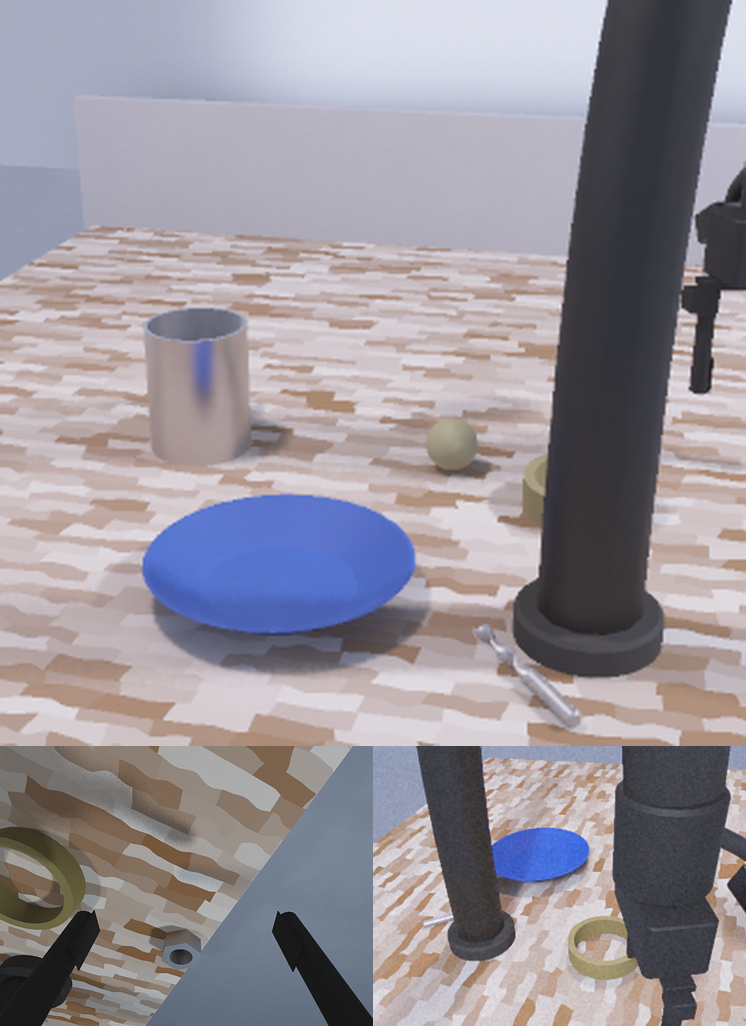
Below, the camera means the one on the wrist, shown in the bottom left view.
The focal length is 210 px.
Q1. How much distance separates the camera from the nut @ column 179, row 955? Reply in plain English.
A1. From where the picture was taken, the nut @ column 179, row 955 is about 0.234 m away.

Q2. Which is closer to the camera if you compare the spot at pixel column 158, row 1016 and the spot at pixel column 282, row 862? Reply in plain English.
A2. In the comparison between the spot at pixel column 158, row 1016 and the spot at pixel column 282, row 862, the closer to the camera is the spot at pixel column 282, row 862.

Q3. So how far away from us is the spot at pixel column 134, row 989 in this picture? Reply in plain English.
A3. The spot at pixel column 134, row 989 lies at roughly 0.285 m from the camera.

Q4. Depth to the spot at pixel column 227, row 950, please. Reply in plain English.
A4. The range from the camera to the spot at pixel column 227, row 950 is 1.501 m.

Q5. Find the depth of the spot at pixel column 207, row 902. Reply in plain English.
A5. The range from the camera to the spot at pixel column 207, row 902 is 0.205 m.

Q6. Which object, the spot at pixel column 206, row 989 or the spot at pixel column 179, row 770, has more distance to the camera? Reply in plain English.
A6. When the spot at pixel column 206, row 989 and the spot at pixel column 179, row 770 are compared by camera distance, the farther is the spot at pixel column 206, row 989.

